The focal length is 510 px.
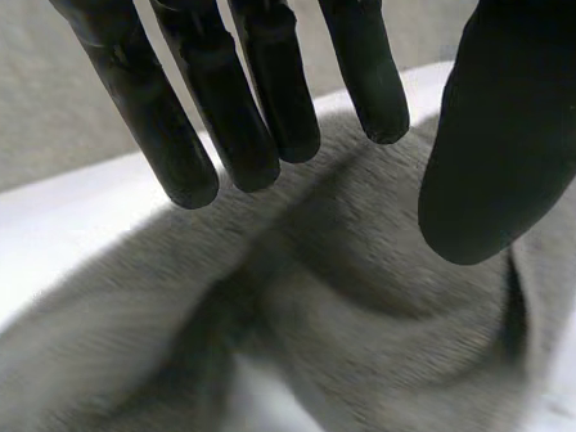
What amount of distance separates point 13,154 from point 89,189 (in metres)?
0.143

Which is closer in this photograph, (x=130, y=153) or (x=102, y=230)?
(x=102, y=230)

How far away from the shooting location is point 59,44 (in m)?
0.678

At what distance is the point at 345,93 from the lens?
915 mm

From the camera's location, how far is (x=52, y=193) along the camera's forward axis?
2.079 ft

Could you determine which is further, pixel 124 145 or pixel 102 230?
pixel 124 145

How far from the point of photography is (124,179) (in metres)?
0.634

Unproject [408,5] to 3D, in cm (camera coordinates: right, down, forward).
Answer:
(23.4, -41.0, 96.0)

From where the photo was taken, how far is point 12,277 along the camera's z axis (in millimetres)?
425

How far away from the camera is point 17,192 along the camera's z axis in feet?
2.210

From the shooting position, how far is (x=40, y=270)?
0.424 metres

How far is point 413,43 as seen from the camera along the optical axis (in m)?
0.989

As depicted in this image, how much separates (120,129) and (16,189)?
0.155 meters

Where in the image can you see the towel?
[376, 337]

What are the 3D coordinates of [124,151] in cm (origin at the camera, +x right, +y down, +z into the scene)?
(-23.5, -9.4, 75.4)

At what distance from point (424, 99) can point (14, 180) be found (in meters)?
0.592

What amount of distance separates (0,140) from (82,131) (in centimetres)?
9.7
